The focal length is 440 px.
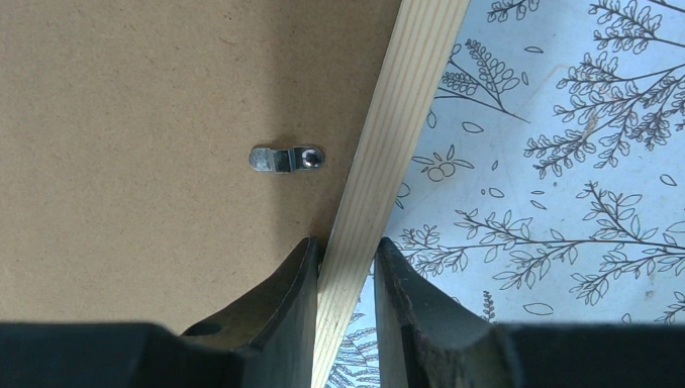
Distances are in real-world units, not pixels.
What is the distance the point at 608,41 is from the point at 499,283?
0.09 m

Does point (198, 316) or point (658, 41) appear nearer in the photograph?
point (658, 41)

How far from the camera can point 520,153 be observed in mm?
134

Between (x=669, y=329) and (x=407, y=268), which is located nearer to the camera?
(x=669, y=329)

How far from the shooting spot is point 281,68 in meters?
0.13

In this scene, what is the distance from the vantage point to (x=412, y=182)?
145 millimetres

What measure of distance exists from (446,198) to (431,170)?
11 mm

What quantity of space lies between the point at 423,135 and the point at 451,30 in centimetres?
3.2

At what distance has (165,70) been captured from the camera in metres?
0.13

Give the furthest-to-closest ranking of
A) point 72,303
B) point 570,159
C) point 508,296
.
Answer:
point 72,303, point 508,296, point 570,159

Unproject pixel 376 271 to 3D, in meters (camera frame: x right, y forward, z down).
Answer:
(0.011, 0.143, 0.025)

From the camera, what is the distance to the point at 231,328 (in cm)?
7.4

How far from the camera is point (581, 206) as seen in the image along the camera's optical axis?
0.454 ft

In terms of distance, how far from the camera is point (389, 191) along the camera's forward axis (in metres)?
0.14

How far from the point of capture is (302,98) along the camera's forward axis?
13.1 centimetres

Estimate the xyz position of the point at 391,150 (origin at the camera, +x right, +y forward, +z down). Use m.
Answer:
(0.015, 0.134, -0.013)

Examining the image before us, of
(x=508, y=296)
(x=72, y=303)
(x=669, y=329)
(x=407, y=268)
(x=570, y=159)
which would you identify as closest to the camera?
(x=669, y=329)

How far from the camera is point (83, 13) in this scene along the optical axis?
0.420ft

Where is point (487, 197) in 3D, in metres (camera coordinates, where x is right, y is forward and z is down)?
(0.048, 0.143, 0.001)

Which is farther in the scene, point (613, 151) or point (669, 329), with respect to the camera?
point (613, 151)

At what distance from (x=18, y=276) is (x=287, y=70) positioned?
5.81 inches

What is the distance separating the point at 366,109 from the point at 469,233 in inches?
2.22

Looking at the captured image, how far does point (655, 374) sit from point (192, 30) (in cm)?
13.0
